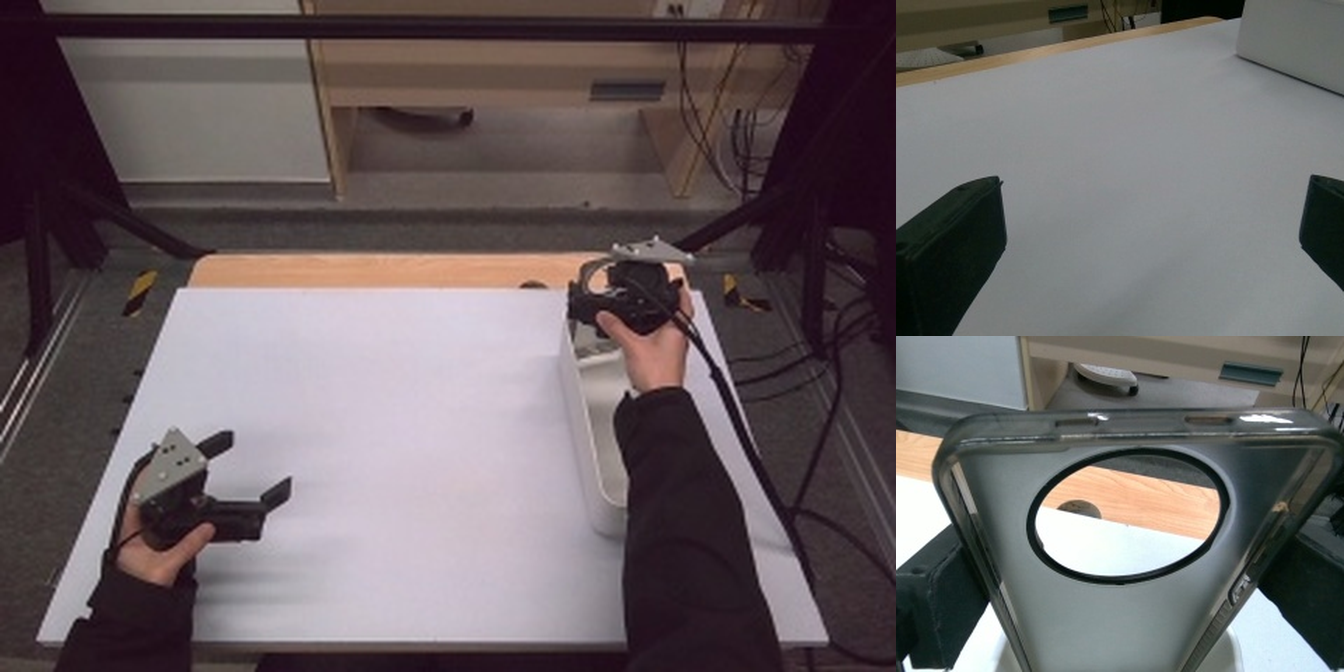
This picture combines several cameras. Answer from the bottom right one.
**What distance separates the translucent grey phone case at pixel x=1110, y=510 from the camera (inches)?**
around 12.6 inches

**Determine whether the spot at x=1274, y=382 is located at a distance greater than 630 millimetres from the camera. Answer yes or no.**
yes

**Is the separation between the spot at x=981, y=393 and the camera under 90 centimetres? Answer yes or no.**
no

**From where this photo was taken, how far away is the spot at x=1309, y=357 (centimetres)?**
around 111.5 centimetres

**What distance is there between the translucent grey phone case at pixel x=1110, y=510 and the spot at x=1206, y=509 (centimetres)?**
around 10.5 centimetres

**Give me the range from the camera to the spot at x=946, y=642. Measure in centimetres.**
around 6.7 centimetres

